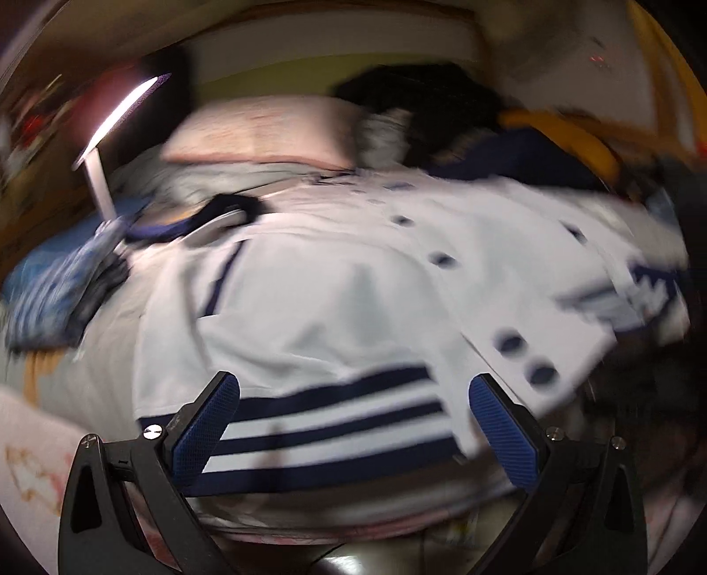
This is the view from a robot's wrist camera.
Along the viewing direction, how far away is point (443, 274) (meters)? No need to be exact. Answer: approximately 0.22m
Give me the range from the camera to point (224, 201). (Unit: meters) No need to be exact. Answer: approximately 0.41m
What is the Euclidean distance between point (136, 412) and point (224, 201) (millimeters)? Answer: approximately 375mm
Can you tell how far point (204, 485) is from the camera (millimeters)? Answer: approximately 115mm
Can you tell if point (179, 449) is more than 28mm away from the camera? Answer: yes
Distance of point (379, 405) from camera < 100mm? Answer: no
